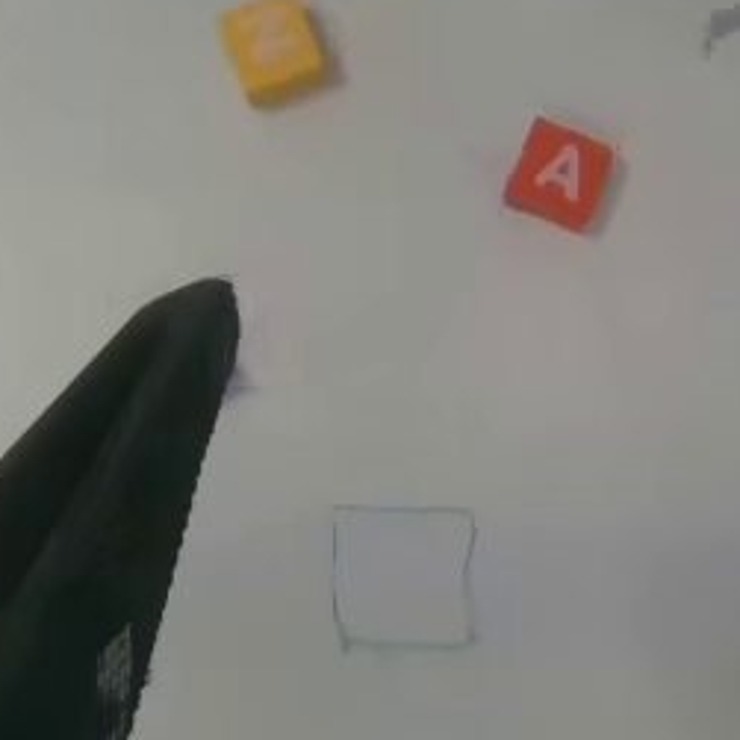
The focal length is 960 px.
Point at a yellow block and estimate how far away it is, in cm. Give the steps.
Location: (269, 36)
Opposite edges: (256, 2), (292, 95)
Span in the image = sqrt((292 - 256)**2 + (95 - 2)**2) = 100 px
Actual span ~ 3.3 cm
Distance from the camera = focal length * actual span / span in the image = 960 * 3.3 / 100 = 31.7 cm
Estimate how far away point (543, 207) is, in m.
0.33
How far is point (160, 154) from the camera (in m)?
0.34
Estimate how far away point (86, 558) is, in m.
0.08
